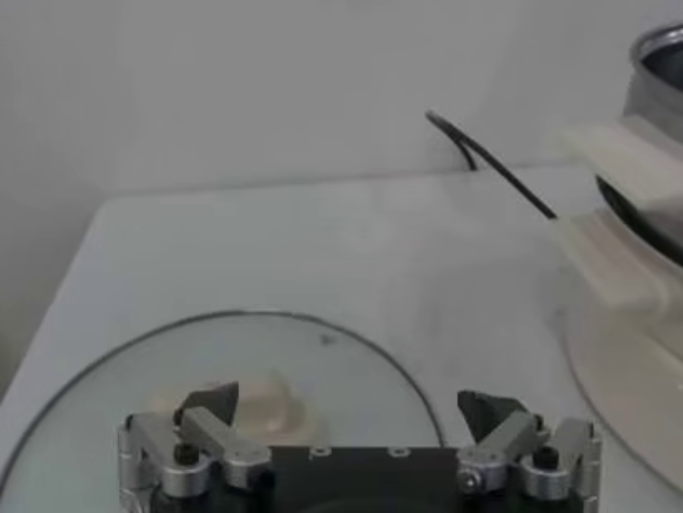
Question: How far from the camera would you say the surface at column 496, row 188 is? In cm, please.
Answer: 65cm

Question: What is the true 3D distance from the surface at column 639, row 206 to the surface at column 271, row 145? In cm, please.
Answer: 45cm

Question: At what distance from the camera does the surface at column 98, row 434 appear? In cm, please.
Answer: 36cm

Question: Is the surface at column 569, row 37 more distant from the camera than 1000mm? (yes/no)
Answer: no

